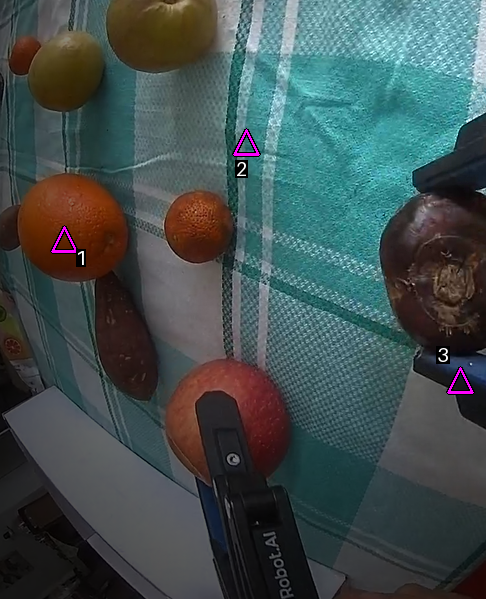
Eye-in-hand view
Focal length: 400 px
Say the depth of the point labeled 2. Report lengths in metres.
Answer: 0.158 meters
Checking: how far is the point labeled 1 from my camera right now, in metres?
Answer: 0.209 meters
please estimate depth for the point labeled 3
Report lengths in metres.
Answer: 0.082 meters
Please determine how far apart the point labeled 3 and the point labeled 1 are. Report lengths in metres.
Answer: 0.205 meters
